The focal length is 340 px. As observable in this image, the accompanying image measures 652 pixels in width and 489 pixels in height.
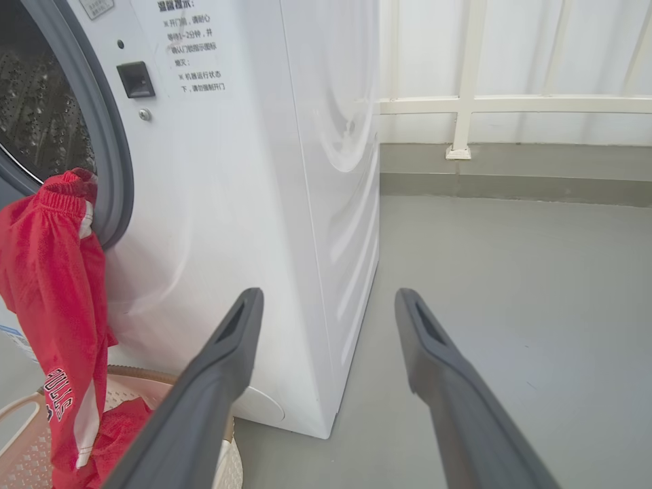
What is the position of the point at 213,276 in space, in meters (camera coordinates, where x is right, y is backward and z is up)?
(-0.096, -0.278, -0.028)

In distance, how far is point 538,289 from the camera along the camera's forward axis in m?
0.64

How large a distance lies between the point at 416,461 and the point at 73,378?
39.3 cm

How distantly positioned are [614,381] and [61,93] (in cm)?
95.4

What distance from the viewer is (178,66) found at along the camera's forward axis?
0.18 meters

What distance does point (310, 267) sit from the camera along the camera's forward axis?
287 mm

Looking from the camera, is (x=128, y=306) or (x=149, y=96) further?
(x=128, y=306)

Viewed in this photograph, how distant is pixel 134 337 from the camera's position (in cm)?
38.5

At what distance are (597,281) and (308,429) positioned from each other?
2.037 ft

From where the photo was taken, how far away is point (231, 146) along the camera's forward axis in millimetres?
201

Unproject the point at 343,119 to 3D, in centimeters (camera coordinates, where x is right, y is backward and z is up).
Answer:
(1.8, -34.1, 12.8)

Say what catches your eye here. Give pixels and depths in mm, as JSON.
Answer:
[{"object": "white railed wall", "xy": [564, 102], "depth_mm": 823}, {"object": "hanging clothes", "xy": [47, 271], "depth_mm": 283}]

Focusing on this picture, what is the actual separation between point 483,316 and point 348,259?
0.32m

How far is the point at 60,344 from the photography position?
295mm

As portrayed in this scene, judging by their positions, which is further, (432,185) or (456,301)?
(432,185)

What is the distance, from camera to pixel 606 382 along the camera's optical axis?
467mm

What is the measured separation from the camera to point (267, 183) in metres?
0.21

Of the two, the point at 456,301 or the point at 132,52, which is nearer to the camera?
the point at 132,52
